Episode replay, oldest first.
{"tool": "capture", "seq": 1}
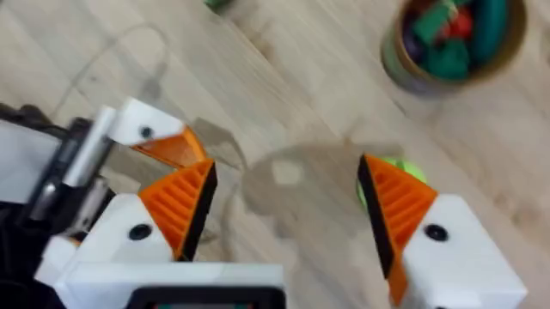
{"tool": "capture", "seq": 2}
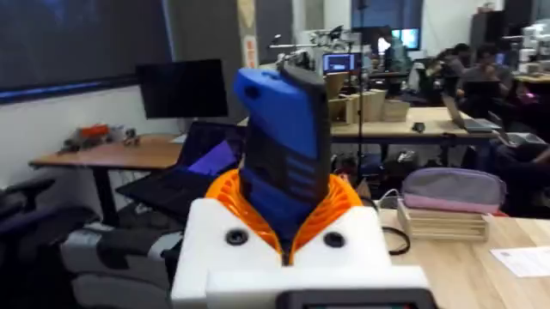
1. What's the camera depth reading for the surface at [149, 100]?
Its depth is about 1822 mm.
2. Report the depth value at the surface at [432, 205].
About 773 mm from the camera.
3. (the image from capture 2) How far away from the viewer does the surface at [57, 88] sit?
Roughly 1694 mm.
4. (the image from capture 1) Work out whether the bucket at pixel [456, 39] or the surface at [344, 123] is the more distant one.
That would be the surface at [344, 123].
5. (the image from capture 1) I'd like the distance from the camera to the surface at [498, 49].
Estimated at 358 mm.
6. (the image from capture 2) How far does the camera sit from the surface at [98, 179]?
It's roughly 2067 mm from the lens.
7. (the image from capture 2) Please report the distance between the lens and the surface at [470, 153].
The camera is 2416 mm from the surface at [470, 153].
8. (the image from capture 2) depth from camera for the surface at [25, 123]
I'd estimate 1524 mm.
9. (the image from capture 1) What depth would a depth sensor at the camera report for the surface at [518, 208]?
It's roughly 427 mm from the lens.
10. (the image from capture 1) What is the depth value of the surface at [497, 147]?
Looks like 428 mm.
